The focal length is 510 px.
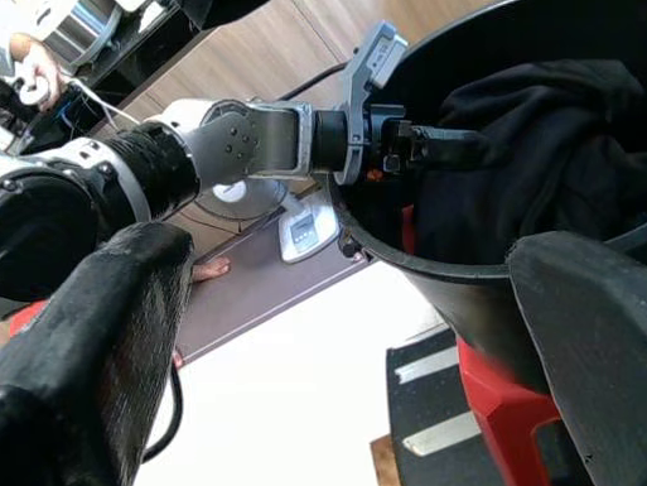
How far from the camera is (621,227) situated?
39.2 cm

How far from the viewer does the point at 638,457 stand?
6.8 cm

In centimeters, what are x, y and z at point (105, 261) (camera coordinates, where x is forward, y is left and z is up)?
(7.2, 3.2, -0.3)

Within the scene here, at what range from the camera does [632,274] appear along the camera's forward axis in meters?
0.073

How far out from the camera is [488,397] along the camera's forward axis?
571 mm

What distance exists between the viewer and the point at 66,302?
0.212 ft

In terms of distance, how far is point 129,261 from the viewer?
7.3 cm

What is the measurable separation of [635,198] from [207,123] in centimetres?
33.1

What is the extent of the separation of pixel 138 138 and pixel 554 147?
1.029ft

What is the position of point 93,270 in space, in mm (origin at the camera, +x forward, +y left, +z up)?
(70, 32, -4)

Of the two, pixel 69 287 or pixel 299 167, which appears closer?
pixel 69 287

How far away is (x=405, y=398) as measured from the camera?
1014mm

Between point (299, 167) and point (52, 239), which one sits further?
point (299, 167)

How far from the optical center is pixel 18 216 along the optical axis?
229mm

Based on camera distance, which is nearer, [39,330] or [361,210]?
[39,330]

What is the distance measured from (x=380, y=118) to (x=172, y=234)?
0.326m

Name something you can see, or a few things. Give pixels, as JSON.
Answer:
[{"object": "bucket", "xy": [503, 279]}]

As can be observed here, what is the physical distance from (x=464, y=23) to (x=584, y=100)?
0.448ft
